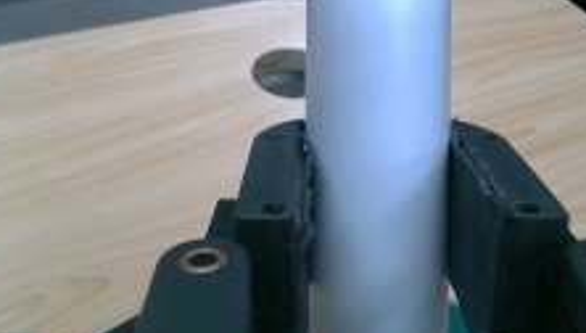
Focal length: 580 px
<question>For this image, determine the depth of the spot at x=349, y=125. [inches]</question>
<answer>~3.5 in</answer>
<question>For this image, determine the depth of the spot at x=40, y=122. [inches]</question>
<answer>~12.2 in</answer>
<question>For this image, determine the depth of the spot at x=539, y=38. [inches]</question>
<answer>~15.7 in</answer>
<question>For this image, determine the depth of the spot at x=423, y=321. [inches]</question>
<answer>~3.6 in</answer>
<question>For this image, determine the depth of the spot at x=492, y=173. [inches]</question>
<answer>~3.2 in</answer>
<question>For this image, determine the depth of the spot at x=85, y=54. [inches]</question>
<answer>~13.8 in</answer>
